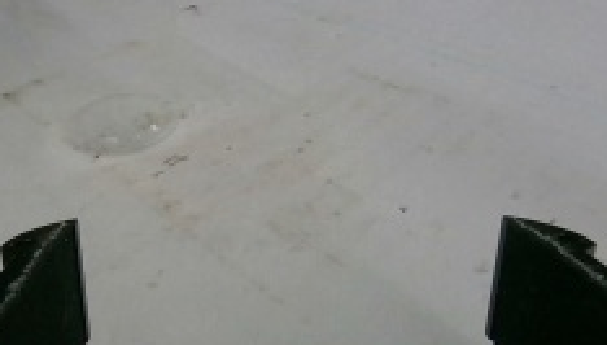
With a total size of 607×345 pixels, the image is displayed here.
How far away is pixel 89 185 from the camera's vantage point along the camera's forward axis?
19.5 centimetres

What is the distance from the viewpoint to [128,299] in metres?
0.154

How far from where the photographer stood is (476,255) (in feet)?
0.566

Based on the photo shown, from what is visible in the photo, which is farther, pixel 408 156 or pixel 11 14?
pixel 11 14

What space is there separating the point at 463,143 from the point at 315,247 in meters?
0.078

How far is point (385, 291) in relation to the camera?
0.525 ft

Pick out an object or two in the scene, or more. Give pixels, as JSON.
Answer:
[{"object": "clear plastic cup", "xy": [89, 9]}]

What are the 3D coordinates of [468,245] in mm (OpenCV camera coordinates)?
(49, 22, 176)

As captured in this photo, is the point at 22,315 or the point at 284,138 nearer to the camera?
the point at 22,315

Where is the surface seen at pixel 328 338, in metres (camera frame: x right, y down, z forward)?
(0.006, 0.043, 0.146)

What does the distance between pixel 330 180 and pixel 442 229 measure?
0.041m

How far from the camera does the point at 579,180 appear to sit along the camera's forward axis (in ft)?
0.666

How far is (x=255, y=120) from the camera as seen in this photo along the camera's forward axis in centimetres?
23.0

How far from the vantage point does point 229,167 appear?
0.672 feet

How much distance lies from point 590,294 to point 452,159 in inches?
5.15

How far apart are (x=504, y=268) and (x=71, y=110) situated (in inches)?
7.64

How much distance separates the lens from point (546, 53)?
0.909ft

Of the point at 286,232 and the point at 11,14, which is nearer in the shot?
the point at 286,232
